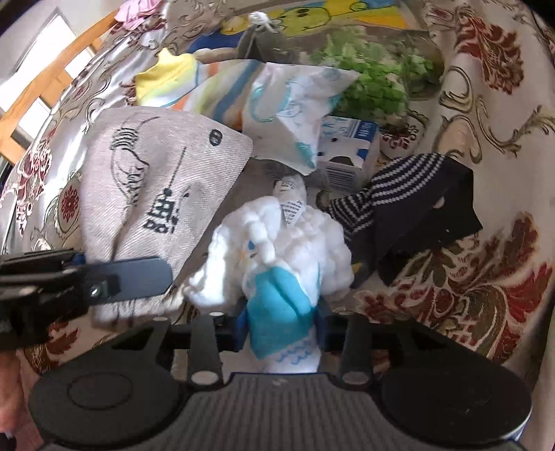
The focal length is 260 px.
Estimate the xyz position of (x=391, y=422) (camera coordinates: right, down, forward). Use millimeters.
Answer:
(23, 38, 40)

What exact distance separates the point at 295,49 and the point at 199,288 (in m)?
0.243

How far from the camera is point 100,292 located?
87 mm

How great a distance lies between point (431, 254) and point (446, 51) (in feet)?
0.704

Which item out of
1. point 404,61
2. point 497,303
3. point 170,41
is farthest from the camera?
point 170,41

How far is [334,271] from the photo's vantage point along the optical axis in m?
0.132

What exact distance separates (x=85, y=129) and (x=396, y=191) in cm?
43.0

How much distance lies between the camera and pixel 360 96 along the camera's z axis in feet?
0.597

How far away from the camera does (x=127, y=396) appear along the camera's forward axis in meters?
0.044

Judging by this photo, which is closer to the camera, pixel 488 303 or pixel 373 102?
pixel 488 303

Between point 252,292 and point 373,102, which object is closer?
point 252,292

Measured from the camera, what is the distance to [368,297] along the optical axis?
155 millimetres

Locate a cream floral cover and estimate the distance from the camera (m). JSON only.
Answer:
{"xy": [486, 121], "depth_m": 0.156}

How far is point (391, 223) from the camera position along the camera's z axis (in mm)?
146

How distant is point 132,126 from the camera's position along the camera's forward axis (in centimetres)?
12.3

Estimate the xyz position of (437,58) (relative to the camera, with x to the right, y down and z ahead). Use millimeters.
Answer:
(149, -175, 165)

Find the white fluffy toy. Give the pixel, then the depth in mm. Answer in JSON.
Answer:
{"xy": [277, 243], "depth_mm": 133}

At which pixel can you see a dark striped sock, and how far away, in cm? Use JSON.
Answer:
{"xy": [392, 187], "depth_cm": 15.1}

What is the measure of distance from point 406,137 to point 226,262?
6.88 inches

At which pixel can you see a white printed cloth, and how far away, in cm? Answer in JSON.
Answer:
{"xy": [298, 103], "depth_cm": 15.1}

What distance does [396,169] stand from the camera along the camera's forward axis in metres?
0.151
